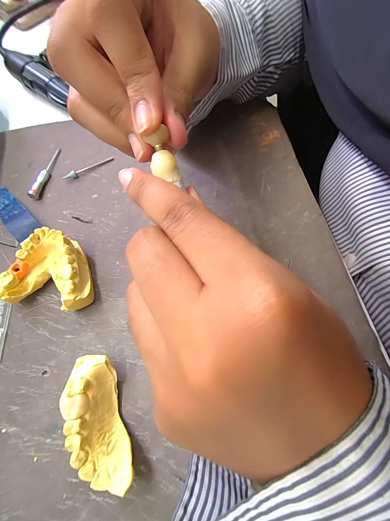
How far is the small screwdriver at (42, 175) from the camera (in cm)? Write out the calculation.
Edges: (60, 149), (30, 197)
Physical size across the line of sight ≈ 5.3 cm
Apparent size = √((60 − 30)² + (197 − 149)²) = 57 px
Focal length ≈ 250 px
Distance = focal length × physical size ÷ apparent size = 250 × 5.3 ÷ 57 = 23.2 cm
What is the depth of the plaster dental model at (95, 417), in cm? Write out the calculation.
Edges: (86, 355), (118, 496)
Physical size across the line of sight ≈ 8.5 cm
Apparent size = √((118 − 86)² + (496 − 355)²) = 145 px
Distance = focal length × physical size ÷ apparent size = 250 × 8.5 ÷ 145 = 14.7 cm
